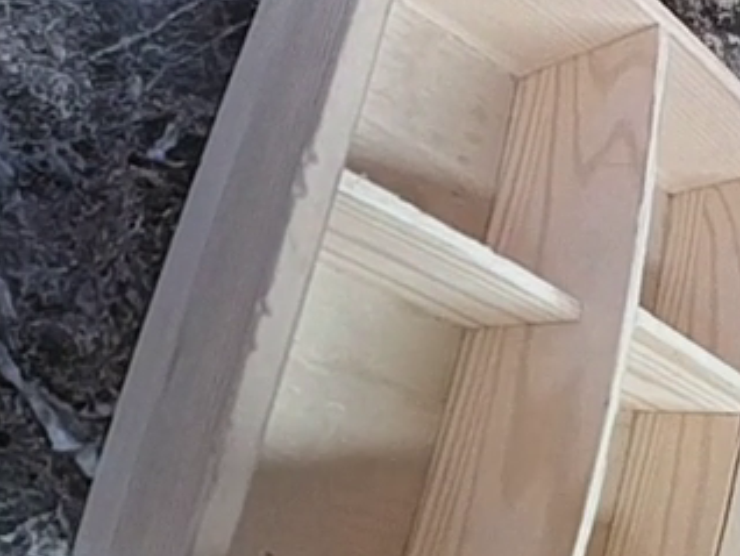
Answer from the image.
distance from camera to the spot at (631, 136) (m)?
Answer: Approximately 0.174 m.
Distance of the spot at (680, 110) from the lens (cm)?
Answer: The spot at (680, 110) sits about 20.7 cm away.
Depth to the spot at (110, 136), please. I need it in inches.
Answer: It's roughly 6.2 in from the lens.
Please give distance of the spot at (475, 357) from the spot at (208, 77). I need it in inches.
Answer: Around 3.5 in, point to point.
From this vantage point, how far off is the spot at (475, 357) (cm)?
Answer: The spot at (475, 357) sits about 18.9 cm away.
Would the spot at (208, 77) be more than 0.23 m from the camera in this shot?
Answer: no
